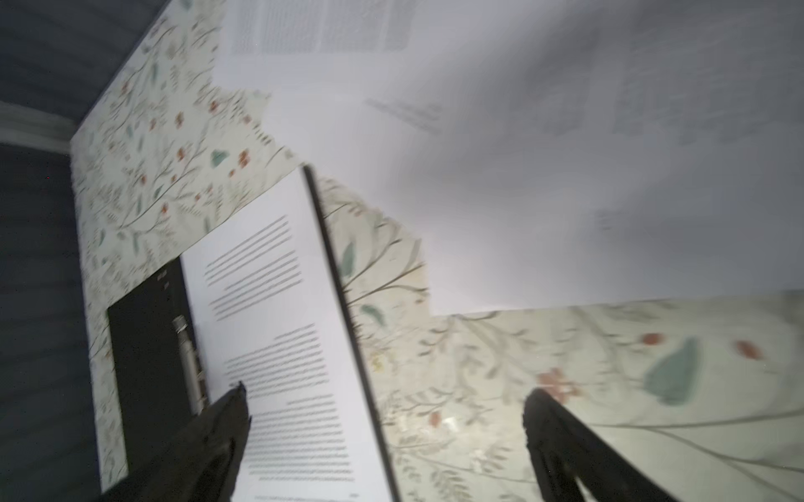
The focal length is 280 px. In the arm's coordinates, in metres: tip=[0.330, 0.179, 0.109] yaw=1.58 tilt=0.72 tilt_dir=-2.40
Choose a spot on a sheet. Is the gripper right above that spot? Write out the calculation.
Sheet: pixel (272, 337)
Where the gripper would land: (463, 335)
Error right in the picture ≈ -0.179 m
Error up in the picture ≈ -0.022 m
Picture right, in the arm's axes = (cos(yaw), sin(yaw)) = (cos(1.58), sin(1.58)) = (-0.009, 1.000)
Picture up, in the arm's axes = (-sin(yaw), cos(yaw)) = (-1.000, -0.009)
Move = error right × picture right + error up × picture up = -0.179 × (-0.009, 1.000) + (-0.022) × (-1.000, -0.009) = (0.024, -0.179) m
New position = tip + move = (0.330, 0.179) + (0.024, -0.179) = (0.354, 0.000) m
Distance to move = √(0.024² + (-0.179)²) = 0.181 m
Lined up (within 0.02 m)? 0.181 ≥ 0.02, so no
